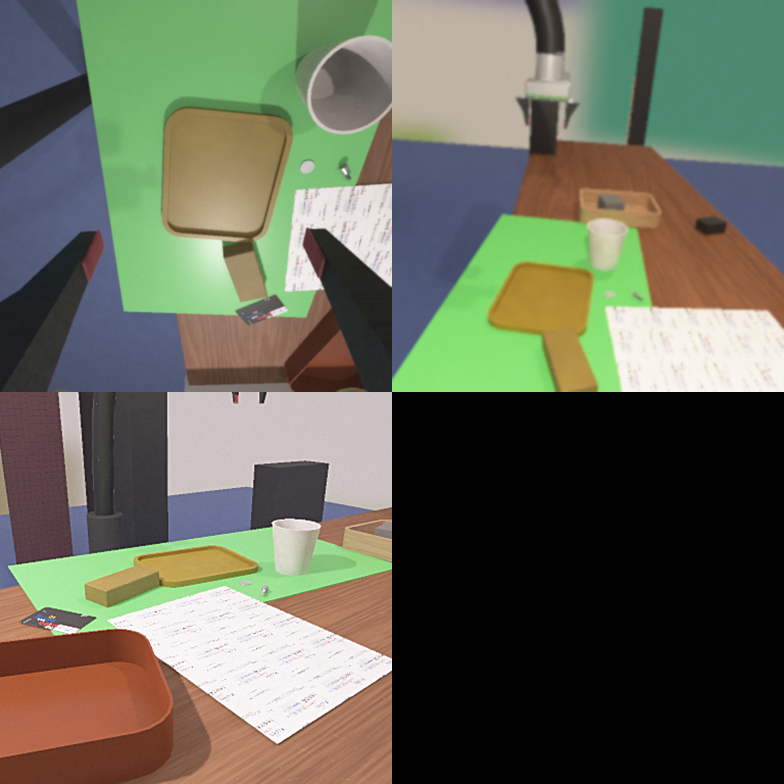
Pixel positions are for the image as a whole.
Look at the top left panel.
### For the tray seen at 222,172 and the card seen at 261,309, whose distance to the camera is larger?
Comparing the card seen at 261,309 and the tray seen at 222,172, the more distant object is the card.

### For the bolt seen at 345,171 and the block seen at 245,271, whose distance to the camera is larger?
Comparing the block seen at 245,271 and the bolt seen at 345,171, the more distant object is the block.

### For the coin seen at 307,167 and the cup seen at 350,82, whose distance to the camera is larger?
Comparing the cup seen at 350,82 and the coin seen at 307,167, the more distant object is the coin.

### For point 50,21 and point 260,7, whose distance to the camera is larger?
Comparing point 260,7 and point 50,21, the more distant object is point 50,21.

### For point 61,45 and point 125,384, whose distance to the camera is larger?
Comparing point 125,384 and point 61,45, the more distant object is point 125,384.

### For point 100,367 and point 210,65, whose distance to the camera is larger?
Comparing point 210,65 and point 100,367, the more distant object is point 100,367.

### How far is point 217,154 from where the picture was taken in mm?
From the look of it, point 217,154 is 365 mm from the camera.

